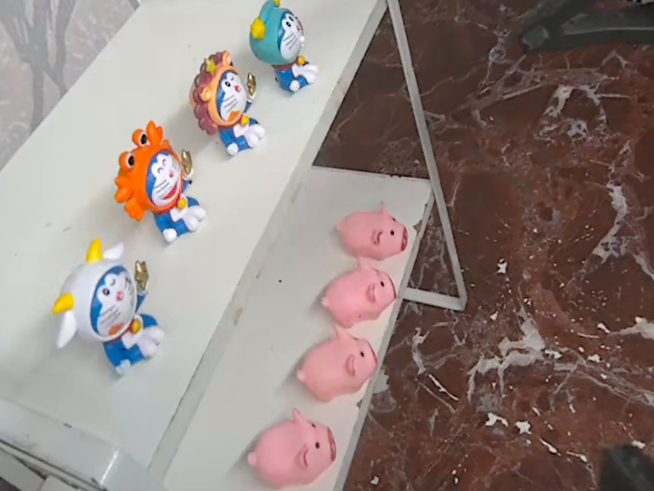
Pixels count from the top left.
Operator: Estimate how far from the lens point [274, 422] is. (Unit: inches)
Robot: Roughly 16.9 inches
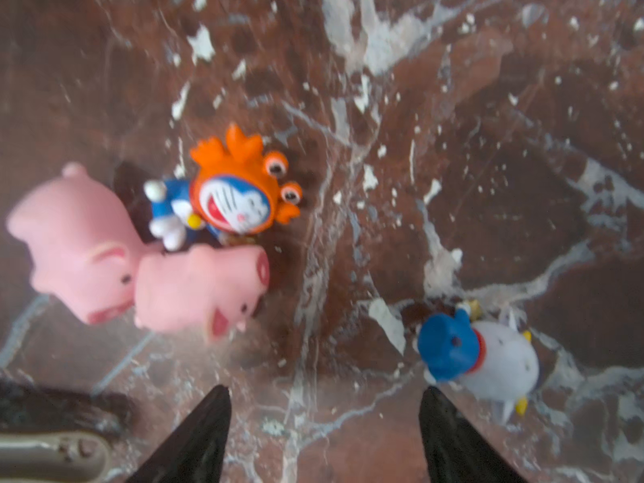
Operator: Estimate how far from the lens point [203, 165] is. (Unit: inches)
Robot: Roughly 3.5 inches
